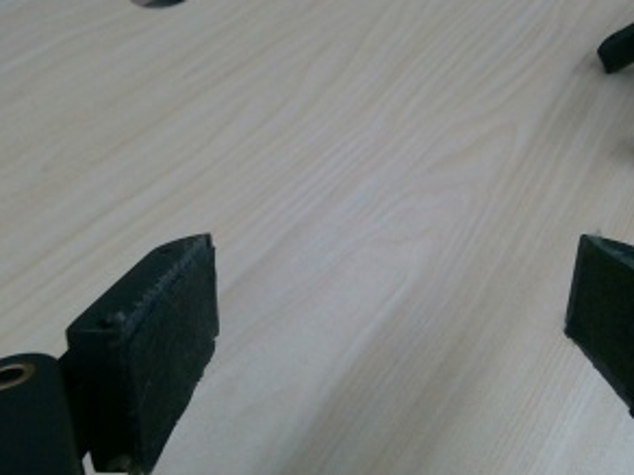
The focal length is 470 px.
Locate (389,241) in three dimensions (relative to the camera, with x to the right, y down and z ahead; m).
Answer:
(0.036, 0.002, 0.231)

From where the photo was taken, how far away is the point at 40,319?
0.215m

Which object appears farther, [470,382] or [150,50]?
[150,50]

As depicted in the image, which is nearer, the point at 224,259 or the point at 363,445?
the point at 363,445

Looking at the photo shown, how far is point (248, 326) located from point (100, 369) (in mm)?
146

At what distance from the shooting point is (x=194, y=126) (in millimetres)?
281

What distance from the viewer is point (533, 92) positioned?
0.956 ft

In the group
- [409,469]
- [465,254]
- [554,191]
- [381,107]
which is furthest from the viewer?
[381,107]

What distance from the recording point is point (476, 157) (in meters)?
0.261

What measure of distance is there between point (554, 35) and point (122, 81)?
29.8 cm

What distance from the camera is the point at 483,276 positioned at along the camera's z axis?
218 millimetres

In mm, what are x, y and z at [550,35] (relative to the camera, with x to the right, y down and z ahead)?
(168, -145, 324)

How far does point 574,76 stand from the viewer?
0.980ft

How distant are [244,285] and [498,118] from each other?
18.2 cm

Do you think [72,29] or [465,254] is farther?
[72,29]

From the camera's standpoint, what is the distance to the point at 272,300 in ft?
0.706

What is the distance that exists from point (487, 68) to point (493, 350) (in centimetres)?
19.8

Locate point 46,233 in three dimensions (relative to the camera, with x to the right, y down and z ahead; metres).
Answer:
(-0.132, -0.002, 0.241)

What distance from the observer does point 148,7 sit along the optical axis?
0.364 m

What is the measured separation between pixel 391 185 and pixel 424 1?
18.7 centimetres

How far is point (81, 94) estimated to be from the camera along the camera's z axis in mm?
301

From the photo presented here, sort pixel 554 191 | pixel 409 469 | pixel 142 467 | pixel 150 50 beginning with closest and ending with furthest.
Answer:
pixel 142 467, pixel 409 469, pixel 554 191, pixel 150 50

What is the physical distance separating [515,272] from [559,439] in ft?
0.246
